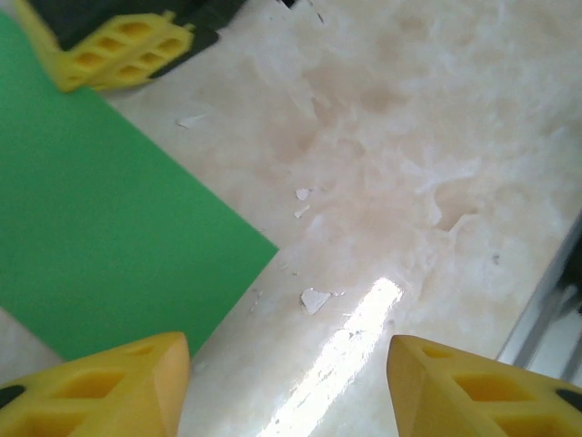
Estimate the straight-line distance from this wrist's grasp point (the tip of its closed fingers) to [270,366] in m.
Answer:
0.086

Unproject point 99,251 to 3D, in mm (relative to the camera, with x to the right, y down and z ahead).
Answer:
(-86, 14, 166)

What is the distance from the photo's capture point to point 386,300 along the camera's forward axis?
0.194m

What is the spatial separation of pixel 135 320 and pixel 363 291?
0.376ft

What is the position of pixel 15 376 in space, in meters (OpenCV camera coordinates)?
(-0.113, 0.065, 0.148)

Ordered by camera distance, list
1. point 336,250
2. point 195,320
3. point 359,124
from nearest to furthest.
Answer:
1. point 195,320
2. point 336,250
3. point 359,124

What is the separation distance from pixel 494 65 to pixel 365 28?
4.00 inches

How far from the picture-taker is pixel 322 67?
0.220 m

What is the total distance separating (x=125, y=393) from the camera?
63 millimetres

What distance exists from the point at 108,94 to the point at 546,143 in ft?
0.936

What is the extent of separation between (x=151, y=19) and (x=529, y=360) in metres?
0.255

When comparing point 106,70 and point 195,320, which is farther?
point 195,320

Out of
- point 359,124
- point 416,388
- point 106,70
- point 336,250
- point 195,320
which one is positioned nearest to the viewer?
point 416,388

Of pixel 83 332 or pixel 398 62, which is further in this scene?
pixel 398 62

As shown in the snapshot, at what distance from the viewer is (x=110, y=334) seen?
0.521 feet

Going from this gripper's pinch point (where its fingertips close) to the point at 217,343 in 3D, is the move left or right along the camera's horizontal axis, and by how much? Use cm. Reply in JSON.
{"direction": "left", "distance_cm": 3.3}

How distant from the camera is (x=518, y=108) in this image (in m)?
0.252

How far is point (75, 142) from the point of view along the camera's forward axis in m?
0.175

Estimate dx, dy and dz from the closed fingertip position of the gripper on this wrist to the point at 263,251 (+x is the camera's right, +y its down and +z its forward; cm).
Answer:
(-1.2, -1.9, 8.8)

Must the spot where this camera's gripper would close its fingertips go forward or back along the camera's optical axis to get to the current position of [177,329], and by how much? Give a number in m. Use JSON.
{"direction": "forward", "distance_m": 0.071}

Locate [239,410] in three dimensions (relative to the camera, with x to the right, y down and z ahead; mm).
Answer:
(-21, 87, 164)

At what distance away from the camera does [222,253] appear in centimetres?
17.8

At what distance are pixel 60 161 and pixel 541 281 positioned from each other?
28.2 cm

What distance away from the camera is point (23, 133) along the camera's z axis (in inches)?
6.72

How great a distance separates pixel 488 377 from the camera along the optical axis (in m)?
0.071

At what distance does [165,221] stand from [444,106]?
0.192m

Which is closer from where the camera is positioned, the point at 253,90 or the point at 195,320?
the point at 195,320
